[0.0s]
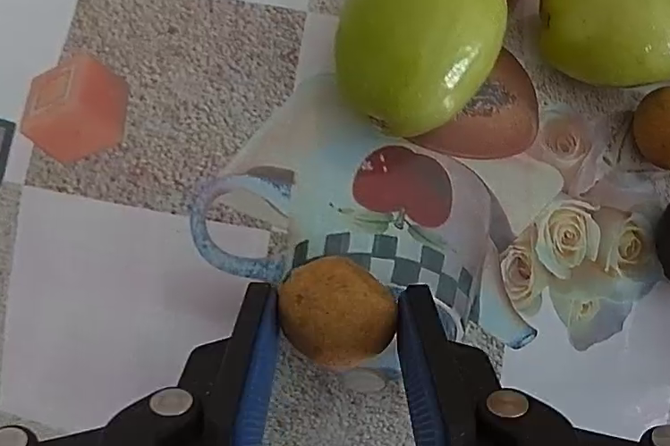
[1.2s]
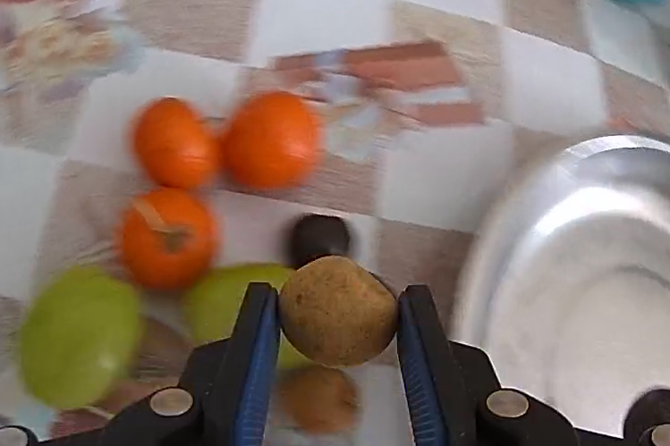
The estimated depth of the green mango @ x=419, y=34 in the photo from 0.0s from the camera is 0.11m.
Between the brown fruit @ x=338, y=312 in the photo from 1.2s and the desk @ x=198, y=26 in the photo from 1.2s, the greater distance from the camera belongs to the desk.
